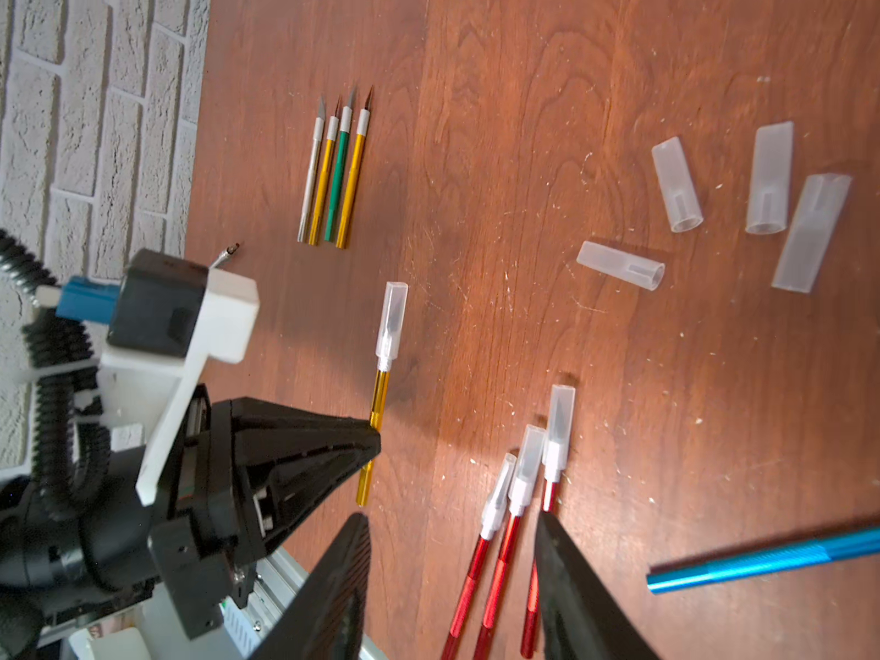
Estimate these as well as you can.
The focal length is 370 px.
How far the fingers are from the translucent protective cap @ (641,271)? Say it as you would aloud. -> Fourteen centimetres.
